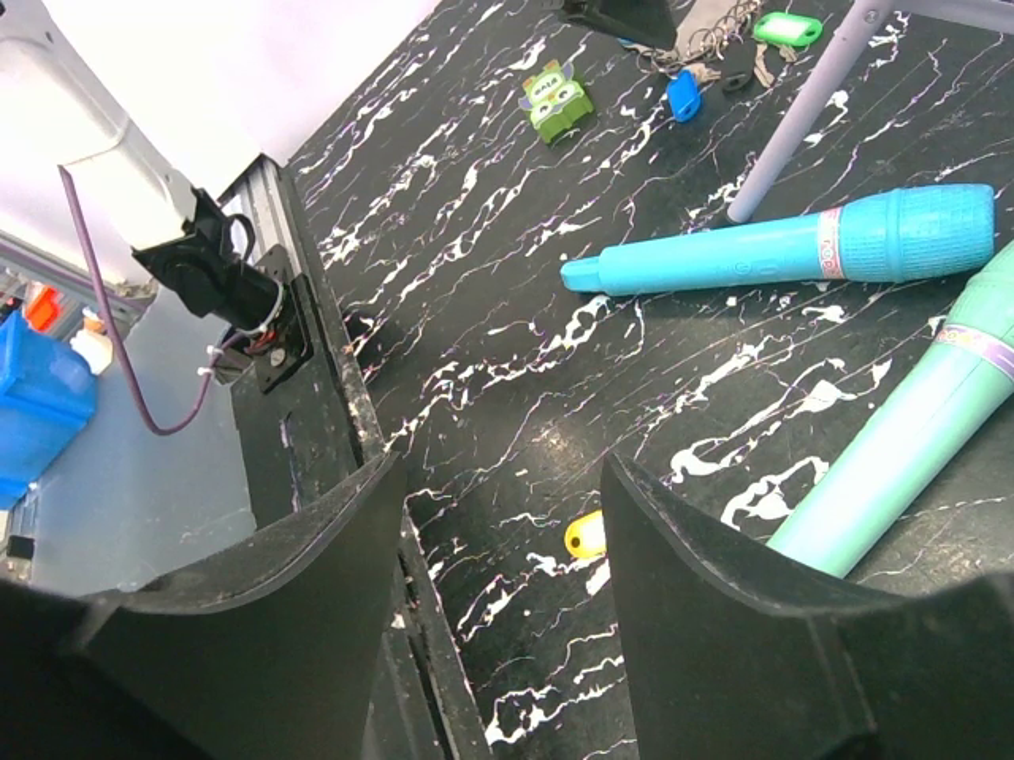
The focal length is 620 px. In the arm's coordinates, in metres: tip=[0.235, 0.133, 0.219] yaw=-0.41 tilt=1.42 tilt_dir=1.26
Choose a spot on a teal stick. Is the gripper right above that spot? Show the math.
Teal stick: at (962, 379)
Spot straight below the gripper: (732, 607)
Offset right in the picture ~ 0.117 m
Offset up in the picture ~ 0.073 m
Picture right, in the arm's axes = (cos(yaw), sin(yaw)) = (cos(-0.41), sin(-0.41)) = (0.917, -0.399)
Picture up, in the arm's axes = (-sin(yaw), cos(yaw)) = (0.399, 0.917)
Move = offset right * picture right + offset up * picture up = 0.117 * (0.917, -0.399) + 0.073 * (0.399, 0.917) = (0.136, 0.020) m
Target = tip + move = (0.235, 0.133) + (0.136, 0.020) = (0.371, 0.153) m
Length of the move = sqrt(0.136**2 + 0.020**2) = 0.137 m
Lined up (within 0.02 m)? 0.137 >= 0.02, so no
